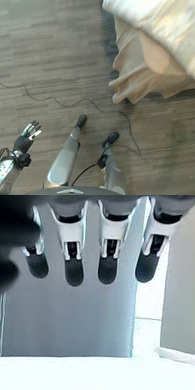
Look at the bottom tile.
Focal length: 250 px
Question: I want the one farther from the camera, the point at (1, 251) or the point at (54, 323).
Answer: point at (54, 323)

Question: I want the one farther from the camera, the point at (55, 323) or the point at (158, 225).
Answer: point at (55, 323)

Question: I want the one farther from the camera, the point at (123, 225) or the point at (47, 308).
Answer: point at (47, 308)

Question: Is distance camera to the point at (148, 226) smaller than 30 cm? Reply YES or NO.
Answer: YES

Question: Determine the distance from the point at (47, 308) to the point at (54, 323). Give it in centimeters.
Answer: 10.3

